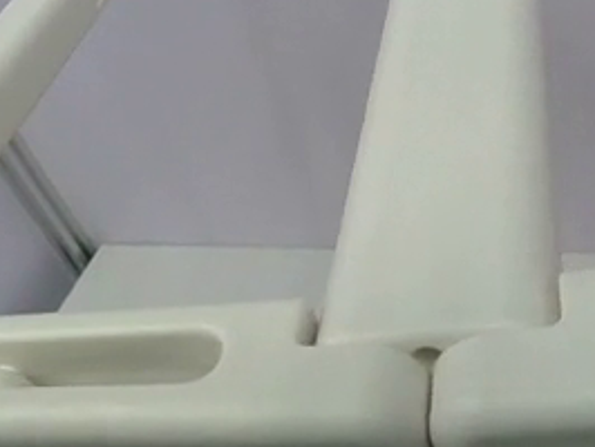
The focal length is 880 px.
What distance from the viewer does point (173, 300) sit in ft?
2.979

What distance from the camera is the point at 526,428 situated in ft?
0.267

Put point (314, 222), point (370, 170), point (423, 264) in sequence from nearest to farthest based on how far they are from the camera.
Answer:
1. point (423, 264)
2. point (370, 170)
3. point (314, 222)

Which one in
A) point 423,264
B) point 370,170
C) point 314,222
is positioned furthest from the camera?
point 314,222

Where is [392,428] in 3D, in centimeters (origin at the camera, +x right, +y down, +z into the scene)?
(0.9, 2.0, 8.4)

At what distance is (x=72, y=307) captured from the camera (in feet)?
3.154

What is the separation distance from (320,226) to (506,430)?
793 mm

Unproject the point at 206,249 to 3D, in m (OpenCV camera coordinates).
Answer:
(-0.099, 0.029, 0.953)

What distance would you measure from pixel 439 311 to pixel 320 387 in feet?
0.060

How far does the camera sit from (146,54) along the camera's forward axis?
800 millimetres

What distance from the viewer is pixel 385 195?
122 mm

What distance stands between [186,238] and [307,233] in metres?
0.151

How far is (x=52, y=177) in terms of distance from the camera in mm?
973

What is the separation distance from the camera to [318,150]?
2.639 ft

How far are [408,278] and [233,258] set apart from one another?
828mm

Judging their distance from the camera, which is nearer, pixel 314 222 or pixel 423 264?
pixel 423 264

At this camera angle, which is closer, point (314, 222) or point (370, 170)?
point (370, 170)

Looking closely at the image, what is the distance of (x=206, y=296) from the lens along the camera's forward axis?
35.28 inches

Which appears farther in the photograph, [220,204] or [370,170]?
[220,204]

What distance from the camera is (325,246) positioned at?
891mm

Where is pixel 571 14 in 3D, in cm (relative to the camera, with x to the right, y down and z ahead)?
(19.0, -14.4, 62.6)

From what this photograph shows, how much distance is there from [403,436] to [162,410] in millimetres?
25

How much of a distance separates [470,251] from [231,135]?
2.410 feet
